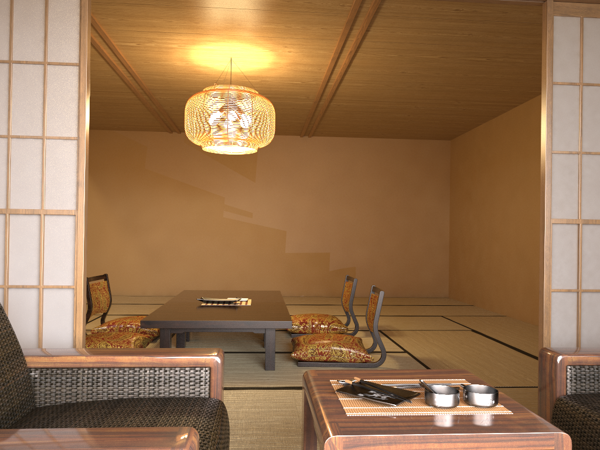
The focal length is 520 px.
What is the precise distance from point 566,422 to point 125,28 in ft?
12.7

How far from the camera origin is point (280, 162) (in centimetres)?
806

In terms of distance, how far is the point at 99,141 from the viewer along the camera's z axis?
25.7ft

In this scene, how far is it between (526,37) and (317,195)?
441cm

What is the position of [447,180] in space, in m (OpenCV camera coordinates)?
(2.34, -0.87, 8.26)

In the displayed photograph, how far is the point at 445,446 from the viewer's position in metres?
1.10

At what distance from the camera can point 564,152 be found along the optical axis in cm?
222

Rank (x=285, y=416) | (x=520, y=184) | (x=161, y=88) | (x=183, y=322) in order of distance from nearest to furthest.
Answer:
1. (x=285, y=416)
2. (x=183, y=322)
3. (x=161, y=88)
4. (x=520, y=184)

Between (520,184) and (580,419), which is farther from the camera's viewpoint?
(520,184)

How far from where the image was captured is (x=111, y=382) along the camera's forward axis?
1.65 m

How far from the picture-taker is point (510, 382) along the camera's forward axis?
132 inches

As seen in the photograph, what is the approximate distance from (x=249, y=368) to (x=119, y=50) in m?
2.90

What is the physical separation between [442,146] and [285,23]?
501 centimetres

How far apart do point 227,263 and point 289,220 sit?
46.2 inches

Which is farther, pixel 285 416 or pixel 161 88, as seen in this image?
pixel 161 88

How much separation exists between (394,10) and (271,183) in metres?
4.63

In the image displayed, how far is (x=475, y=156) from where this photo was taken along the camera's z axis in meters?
7.30

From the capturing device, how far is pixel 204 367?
1679 mm

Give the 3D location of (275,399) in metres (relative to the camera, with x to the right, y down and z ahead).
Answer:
(-0.14, 0.92, 2.92)

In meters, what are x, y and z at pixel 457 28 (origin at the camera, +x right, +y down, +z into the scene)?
(1.18, -1.55, 3.89)

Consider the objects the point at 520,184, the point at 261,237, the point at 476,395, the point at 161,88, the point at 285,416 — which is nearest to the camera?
the point at 476,395

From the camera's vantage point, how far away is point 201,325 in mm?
3422

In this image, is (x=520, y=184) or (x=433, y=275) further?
(x=433, y=275)
